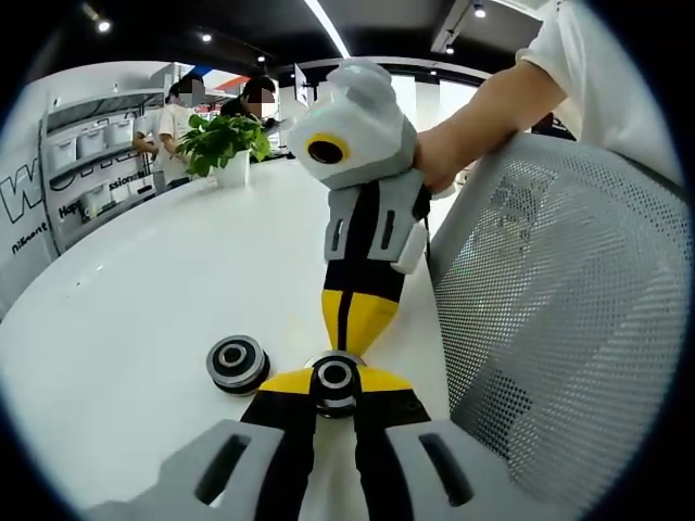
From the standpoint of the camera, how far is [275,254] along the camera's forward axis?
285mm

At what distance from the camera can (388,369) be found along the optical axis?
144 millimetres

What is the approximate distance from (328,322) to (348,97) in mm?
146

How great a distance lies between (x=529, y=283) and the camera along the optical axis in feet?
0.42

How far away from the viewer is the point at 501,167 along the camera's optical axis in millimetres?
191

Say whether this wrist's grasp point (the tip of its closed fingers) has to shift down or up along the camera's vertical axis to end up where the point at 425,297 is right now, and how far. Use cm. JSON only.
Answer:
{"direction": "up", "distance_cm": 2.7}

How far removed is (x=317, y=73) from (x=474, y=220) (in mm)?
6081

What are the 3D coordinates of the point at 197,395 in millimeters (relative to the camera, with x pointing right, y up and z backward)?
(-101, -90, -115)

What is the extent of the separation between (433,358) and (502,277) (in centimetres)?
8.9

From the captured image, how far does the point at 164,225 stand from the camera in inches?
16.99

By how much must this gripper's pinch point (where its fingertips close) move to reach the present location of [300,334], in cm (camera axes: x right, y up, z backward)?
(-3.7, 0.3, -5.6)

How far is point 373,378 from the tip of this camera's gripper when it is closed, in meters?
0.02

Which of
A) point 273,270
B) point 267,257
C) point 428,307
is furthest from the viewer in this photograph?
point 267,257

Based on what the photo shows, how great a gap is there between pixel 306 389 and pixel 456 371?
0.13 meters

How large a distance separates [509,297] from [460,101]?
6.27 meters

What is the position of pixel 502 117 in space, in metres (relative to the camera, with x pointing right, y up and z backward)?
(0.172, 0.159, -0.166)

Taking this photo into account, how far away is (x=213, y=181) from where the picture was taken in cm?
92.6

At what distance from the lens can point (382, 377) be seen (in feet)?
0.32

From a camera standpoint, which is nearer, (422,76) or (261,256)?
(261,256)

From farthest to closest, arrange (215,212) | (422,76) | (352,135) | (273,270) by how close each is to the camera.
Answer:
(422,76) > (215,212) > (273,270) > (352,135)

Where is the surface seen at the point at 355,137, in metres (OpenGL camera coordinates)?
(0.007, 0.074, -0.119)

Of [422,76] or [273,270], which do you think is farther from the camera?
[422,76]

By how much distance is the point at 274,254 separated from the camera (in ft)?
0.93

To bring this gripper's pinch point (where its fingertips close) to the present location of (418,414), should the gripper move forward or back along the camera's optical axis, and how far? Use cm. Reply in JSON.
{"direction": "back", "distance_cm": 4.7}

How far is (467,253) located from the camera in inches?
8.44

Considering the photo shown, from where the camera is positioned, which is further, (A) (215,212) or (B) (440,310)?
(A) (215,212)

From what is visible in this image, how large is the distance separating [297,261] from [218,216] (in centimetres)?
29.1
